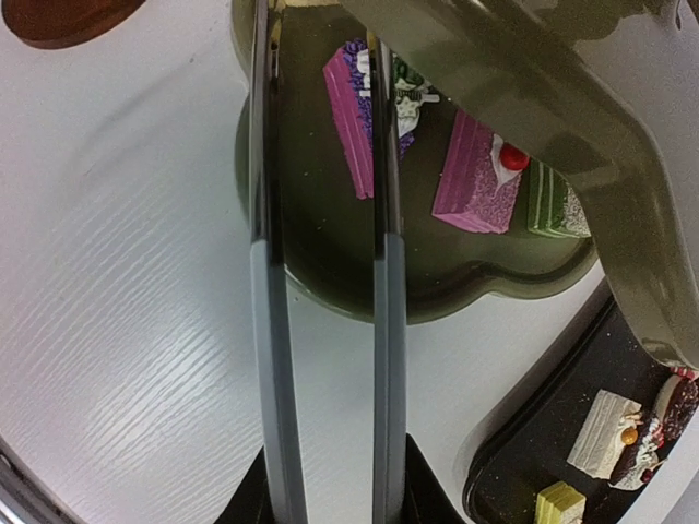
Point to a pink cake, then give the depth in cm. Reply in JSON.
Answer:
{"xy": [475, 176], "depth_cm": 16.2}

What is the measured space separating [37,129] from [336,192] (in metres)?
0.167

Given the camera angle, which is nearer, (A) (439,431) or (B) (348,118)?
(B) (348,118)

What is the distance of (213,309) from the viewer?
0.174 m

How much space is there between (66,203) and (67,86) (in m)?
0.064

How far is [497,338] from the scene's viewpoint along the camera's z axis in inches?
8.38

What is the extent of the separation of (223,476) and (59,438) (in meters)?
0.099

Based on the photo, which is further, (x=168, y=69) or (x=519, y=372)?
(x=519, y=372)

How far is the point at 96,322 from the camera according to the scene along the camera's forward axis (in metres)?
0.160

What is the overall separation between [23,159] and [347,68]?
17.4 cm

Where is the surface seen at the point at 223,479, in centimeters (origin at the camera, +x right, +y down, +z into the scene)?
(-6.6, 12.1, 17.9)

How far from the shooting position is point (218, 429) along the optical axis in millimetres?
177

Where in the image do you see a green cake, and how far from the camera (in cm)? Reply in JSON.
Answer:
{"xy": [552, 201], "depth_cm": 18.9}

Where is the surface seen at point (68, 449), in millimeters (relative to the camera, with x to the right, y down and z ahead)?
(-156, 107, 157)

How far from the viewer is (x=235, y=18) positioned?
6.41 inches

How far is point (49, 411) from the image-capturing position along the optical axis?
0.154 metres

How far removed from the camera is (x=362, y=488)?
19.8cm

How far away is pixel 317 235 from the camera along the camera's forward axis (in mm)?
178

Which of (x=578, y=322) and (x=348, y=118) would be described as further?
(x=578, y=322)

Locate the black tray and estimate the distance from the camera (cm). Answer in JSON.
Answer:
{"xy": [524, 460], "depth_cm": 22.6}
